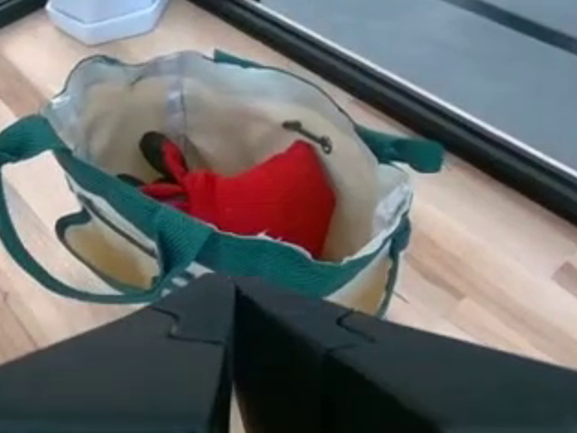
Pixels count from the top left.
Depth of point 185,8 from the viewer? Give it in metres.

Around 0.614 metres.

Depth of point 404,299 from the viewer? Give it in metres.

Around 0.403 metres.

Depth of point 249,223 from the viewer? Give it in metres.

Around 0.322 metres.

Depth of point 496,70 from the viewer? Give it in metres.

Around 1.887 metres.

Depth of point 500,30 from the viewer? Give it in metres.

Around 2.010 metres.

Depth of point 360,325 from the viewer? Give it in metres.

Around 0.073 metres.

